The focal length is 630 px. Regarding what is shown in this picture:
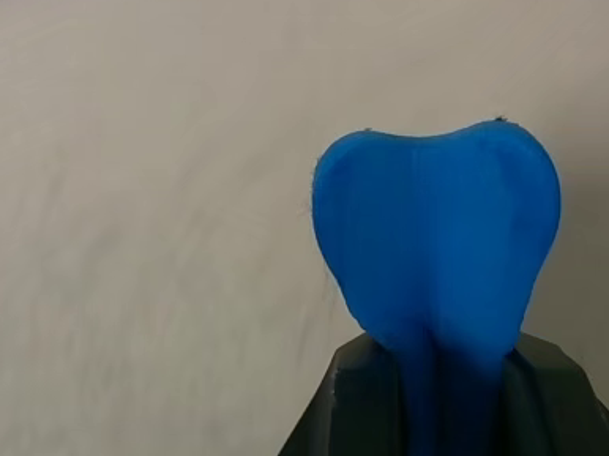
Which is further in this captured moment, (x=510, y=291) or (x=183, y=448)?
(x=183, y=448)

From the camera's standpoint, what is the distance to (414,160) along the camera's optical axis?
0.272ft

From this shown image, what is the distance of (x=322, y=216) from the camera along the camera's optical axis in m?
0.09

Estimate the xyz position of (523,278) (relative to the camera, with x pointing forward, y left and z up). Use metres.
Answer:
(0.080, -0.029, -0.007)

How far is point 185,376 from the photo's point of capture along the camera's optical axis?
175 millimetres

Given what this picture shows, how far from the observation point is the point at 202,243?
19.0 cm

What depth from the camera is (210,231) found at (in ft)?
0.63

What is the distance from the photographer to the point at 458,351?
0.08m

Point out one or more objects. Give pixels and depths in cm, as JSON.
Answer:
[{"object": "blue eraser", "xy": [440, 242], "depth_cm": 8.1}]

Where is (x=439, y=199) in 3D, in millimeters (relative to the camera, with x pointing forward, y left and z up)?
(82, -18, 4)

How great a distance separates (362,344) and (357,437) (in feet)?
0.06

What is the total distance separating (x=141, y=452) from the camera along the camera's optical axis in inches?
6.70

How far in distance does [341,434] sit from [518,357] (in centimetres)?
2.7

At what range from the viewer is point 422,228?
82mm

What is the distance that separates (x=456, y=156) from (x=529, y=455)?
3.9cm
